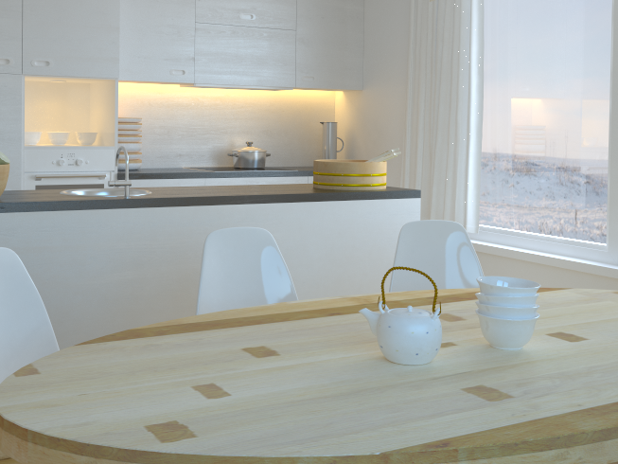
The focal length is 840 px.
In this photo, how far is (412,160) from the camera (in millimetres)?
5794

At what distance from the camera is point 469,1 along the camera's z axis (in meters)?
5.25

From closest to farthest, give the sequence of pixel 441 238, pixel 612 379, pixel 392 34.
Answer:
pixel 612 379 < pixel 441 238 < pixel 392 34

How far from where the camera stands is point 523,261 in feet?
16.6

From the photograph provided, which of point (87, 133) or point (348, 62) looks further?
point (348, 62)

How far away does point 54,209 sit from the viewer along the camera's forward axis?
10.8 ft

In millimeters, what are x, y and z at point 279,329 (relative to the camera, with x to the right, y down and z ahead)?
(-77, 251, 2217)

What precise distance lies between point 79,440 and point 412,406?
62cm

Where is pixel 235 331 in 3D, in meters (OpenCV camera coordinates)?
(-0.19, 0.25, 2.18)

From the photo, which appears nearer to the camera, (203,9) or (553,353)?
(553,353)

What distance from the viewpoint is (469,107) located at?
17.2 feet

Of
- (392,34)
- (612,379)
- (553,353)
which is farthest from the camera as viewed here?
(392,34)

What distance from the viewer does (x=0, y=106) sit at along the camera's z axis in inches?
190

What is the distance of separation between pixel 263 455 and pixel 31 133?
14.0 ft

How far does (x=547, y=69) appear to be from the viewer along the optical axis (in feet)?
16.1

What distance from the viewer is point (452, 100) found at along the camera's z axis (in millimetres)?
5360

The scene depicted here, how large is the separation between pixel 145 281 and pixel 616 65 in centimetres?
274

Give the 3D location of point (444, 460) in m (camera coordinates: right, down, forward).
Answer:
(0.22, 0.37, 1.43)

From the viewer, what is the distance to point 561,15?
480cm

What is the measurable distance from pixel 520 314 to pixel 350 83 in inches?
177

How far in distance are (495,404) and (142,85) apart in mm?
4682

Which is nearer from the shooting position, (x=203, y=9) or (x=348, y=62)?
(x=203, y=9)

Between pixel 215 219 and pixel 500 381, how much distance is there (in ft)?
6.70
